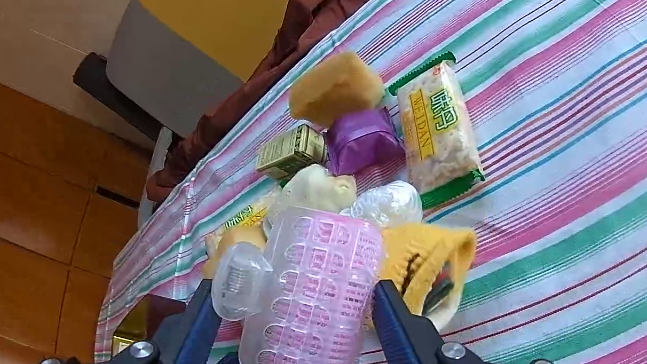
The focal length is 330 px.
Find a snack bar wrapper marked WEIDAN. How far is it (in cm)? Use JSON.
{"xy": [435, 133], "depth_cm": 19.0}
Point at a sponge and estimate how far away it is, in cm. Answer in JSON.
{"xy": [334, 88], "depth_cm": 24.5}
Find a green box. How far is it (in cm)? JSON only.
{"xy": [292, 152], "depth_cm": 29.3}
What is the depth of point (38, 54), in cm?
108.0
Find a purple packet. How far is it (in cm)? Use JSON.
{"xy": [360, 140], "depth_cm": 22.7}
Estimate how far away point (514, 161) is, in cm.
15.9
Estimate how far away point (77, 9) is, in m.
0.964
